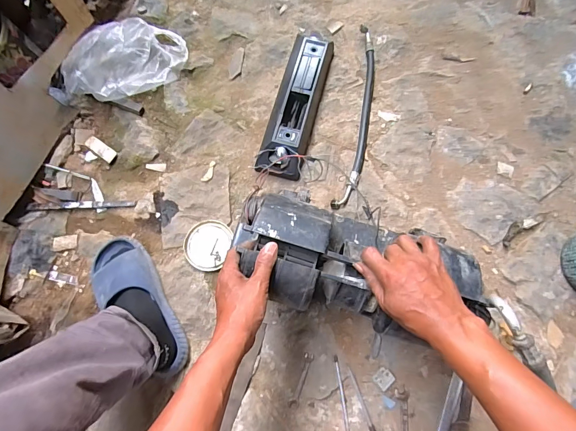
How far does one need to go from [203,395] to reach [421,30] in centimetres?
102.7

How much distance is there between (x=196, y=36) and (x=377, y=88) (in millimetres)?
484

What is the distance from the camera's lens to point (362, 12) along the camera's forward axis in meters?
0.985

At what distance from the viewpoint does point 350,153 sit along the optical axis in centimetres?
85.2

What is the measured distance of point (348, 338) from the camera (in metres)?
0.732

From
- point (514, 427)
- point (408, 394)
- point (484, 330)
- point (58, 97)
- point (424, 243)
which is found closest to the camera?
point (514, 427)

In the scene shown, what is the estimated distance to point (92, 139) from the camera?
835 mm

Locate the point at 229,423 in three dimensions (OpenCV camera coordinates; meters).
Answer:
(-0.107, 0.379, 0.653)

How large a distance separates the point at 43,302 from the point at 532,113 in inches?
47.66

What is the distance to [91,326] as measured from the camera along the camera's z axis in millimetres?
530

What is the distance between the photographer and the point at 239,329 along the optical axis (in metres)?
0.405

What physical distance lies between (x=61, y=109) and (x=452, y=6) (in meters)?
1.054

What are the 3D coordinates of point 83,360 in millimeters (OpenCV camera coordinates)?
(-268, 191, 471)

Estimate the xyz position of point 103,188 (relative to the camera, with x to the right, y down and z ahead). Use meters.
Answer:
(-0.408, -0.060, 0.794)

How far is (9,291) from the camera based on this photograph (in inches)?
27.55

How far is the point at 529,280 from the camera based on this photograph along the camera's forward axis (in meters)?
0.779

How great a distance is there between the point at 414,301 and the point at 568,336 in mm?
603

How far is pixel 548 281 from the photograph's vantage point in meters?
0.782

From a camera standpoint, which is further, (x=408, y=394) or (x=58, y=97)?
(x=58, y=97)

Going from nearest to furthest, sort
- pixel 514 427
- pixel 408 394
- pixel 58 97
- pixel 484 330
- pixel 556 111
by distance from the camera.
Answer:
pixel 514 427 → pixel 484 330 → pixel 408 394 → pixel 58 97 → pixel 556 111

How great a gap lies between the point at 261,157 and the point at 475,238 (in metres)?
0.517

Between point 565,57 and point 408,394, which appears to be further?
point 565,57

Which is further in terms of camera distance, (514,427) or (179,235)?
(179,235)
